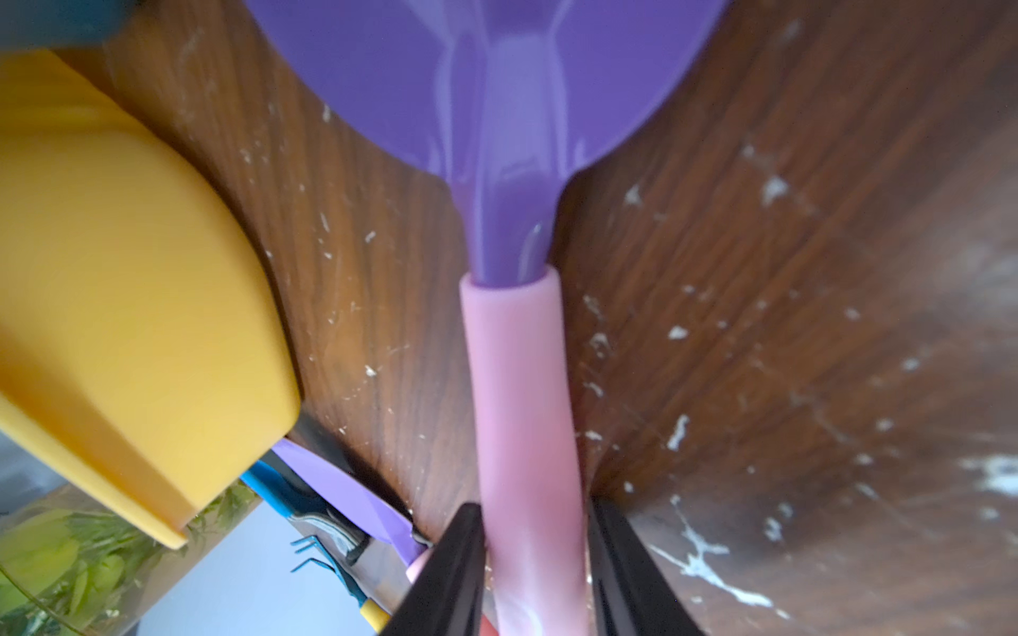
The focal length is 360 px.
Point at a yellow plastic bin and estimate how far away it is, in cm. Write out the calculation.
Pixel: (150, 396)
Endpoints: (149, 132), (149, 534)
Apparent size = 534 - 132 = 402 px
Physical size: about 12.5 cm
Depth = focal length * physical size / apparent size = 360 * 12.5 / 402 = 11.2 cm
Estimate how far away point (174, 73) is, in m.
0.094
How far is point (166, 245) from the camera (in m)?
0.103
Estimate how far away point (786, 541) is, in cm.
6.9
